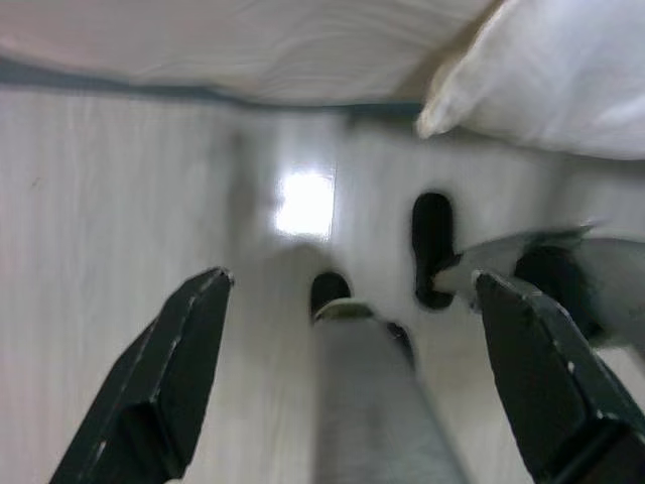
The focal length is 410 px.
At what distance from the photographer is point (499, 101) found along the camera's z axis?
0.266 m

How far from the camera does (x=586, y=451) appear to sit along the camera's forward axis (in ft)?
0.228

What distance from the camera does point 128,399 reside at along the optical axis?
67 millimetres

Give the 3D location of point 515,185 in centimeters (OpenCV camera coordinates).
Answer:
(30.1, -8.4, 64.4)

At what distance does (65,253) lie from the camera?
24.68 inches

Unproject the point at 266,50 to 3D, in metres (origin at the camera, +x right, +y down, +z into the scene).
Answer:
(-0.043, -0.140, 0.305)

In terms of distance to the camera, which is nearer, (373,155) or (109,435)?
(109,435)

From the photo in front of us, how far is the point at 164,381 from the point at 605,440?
2.94 inches

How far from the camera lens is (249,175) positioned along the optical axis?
631 millimetres

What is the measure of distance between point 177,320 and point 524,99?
26.0 centimetres

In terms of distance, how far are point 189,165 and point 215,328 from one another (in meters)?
0.571

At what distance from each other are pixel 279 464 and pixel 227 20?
64.9 cm

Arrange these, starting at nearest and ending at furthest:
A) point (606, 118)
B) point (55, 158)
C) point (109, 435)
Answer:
1. point (109, 435)
2. point (606, 118)
3. point (55, 158)

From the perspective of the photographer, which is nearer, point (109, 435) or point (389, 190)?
point (109, 435)

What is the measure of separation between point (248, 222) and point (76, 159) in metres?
0.275

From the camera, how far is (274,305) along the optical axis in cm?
64.4

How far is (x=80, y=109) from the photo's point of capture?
2.017ft

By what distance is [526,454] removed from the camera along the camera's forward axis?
0.270 feet

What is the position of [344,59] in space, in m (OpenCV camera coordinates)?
(0.015, -0.135, 0.309)

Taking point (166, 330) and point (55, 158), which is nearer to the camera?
point (166, 330)

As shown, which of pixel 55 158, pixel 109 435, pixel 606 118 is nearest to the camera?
pixel 109 435

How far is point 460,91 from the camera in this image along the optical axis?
273 millimetres

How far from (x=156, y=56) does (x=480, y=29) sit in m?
0.245
